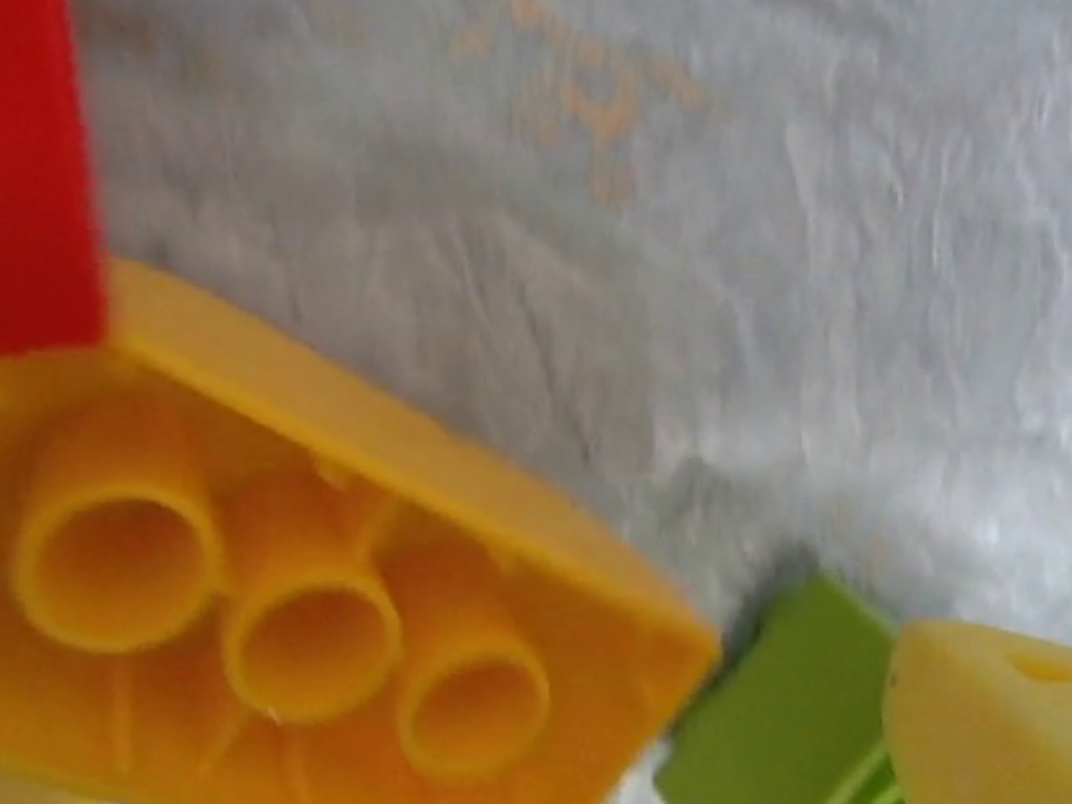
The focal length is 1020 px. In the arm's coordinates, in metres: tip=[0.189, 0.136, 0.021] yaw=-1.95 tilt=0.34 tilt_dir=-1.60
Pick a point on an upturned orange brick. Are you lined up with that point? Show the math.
Upturned orange brick: pixel (251, 630)
Spot straight below the gripper: (499, 677)
Gap right in the picture ≈ -0.021 m
Gap up in the picture ≈ 0.017 m
Picture right, in the arm's axes = (cos(yaw), sin(yaw)) = (cos(-1.95), sin(-1.95)) = (-0.370, -0.929)
Picture up, in the arm's axes = (-sin(yaw), cos(yaw)) = (0.929, -0.370)
Move = gap right · picture right + gap up · picture up = -0.021 · (-0.370, -0.929) + 0.017 · (0.929, -0.370) = (0.024, 0.013) m
Goal = tip + move = (0.189, 0.136) + (0.024, 0.013) = (0.213, 0.149) m
Distance to move = √(0.024² + 0.013²) = 0.027 m
Lined up (within 0.02 m)? 0.027 ≥ 0.02, so no
